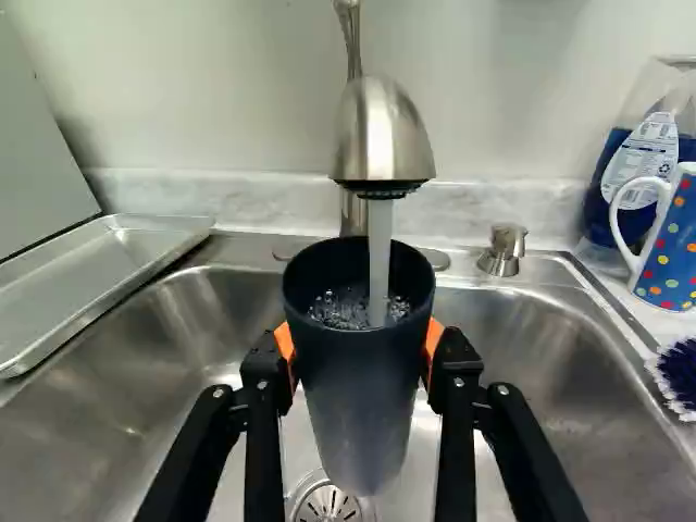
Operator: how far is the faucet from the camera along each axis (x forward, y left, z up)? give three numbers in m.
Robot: 0.342, -0.184, 0.014
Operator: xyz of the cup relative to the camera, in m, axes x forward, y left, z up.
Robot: 0.281, -0.329, -0.006
